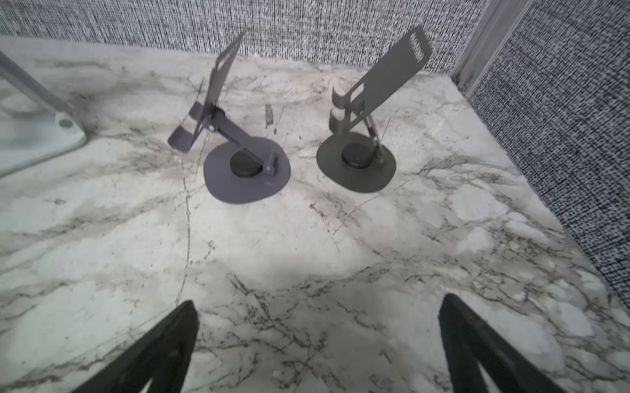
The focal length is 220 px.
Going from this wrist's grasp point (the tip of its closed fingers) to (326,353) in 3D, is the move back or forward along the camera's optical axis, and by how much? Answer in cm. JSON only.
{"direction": "forward", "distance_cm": 4.2}

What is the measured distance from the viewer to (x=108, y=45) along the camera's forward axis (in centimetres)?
34.6

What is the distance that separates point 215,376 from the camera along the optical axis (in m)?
0.08

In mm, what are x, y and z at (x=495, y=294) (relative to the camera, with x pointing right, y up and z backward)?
(143, -75, -165)

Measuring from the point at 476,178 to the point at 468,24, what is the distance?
294 mm

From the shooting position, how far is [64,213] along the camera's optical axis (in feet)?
0.58

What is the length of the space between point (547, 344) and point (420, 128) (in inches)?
8.49

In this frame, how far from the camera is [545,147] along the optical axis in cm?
28.8

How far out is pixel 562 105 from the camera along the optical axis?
0.27 metres

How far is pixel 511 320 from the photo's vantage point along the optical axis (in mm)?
156

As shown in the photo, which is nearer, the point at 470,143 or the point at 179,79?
the point at 470,143

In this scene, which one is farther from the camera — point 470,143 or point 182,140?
point 470,143

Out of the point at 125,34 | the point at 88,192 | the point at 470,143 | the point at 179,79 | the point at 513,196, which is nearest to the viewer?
the point at 88,192

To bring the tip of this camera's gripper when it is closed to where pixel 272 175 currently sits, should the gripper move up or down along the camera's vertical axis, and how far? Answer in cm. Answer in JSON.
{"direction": "up", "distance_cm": 6.3}

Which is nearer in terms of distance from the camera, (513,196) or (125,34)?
(513,196)

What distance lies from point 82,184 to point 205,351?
0.21 meters

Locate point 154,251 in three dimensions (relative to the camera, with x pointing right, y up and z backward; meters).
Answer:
(-0.113, -0.044, -0.164)

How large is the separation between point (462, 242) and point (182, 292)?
0.734 feet

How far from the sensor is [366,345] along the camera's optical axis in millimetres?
140

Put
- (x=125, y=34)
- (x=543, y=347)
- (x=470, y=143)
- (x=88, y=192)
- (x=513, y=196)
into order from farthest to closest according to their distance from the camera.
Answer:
(x=125, y=34)
(x=470, y=143)
(x=513, y=196)
(x=88, y=192)
(x=543, y=347)

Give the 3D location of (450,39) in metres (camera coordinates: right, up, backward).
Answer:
(0.251, 0.244, -0.383)

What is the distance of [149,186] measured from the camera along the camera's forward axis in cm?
19.8

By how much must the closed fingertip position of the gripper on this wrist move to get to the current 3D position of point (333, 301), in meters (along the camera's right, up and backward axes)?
(0.020, -0.023, -0.060)

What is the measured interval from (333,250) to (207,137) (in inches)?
6.91

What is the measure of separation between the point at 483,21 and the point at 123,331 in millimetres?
574

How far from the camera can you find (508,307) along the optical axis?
0.528 feet

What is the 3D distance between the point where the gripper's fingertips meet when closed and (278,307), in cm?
6.3
